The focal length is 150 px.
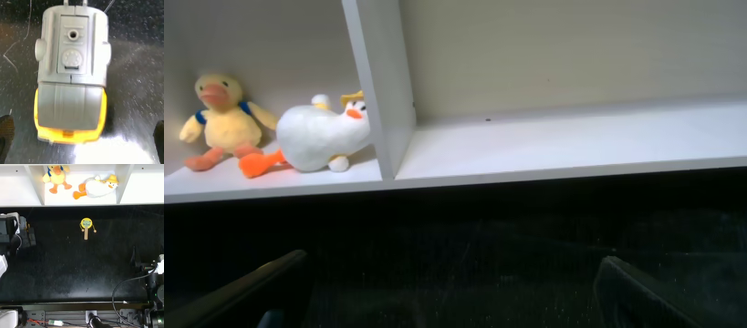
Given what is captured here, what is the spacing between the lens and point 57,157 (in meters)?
0.149

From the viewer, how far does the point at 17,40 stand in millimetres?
158

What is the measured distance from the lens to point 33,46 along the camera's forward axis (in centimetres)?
15.8

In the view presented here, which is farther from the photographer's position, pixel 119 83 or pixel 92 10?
pixel 119 83

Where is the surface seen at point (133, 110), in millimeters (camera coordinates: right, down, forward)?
(55, 31, 160)

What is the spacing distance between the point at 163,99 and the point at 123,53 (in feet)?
0.219

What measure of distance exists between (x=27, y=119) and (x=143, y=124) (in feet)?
0.402

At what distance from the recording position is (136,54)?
6.58 inches

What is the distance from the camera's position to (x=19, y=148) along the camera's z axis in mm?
148

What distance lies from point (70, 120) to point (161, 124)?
5.6 cm

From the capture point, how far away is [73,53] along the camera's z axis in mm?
87

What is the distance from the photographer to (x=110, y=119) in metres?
0.158

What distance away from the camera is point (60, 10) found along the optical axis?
9.0cm

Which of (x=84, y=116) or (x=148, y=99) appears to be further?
(x=148, y=99)

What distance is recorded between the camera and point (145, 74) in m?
0.166

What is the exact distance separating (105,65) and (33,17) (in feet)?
0.376

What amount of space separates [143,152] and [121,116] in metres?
0.044

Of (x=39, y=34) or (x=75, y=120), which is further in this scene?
(x=39, y=34)

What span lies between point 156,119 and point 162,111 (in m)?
0.011

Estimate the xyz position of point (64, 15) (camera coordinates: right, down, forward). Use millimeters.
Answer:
(-11, -41, 90)

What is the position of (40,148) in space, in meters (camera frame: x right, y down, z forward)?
(-0.042, 0.068, 0.149)
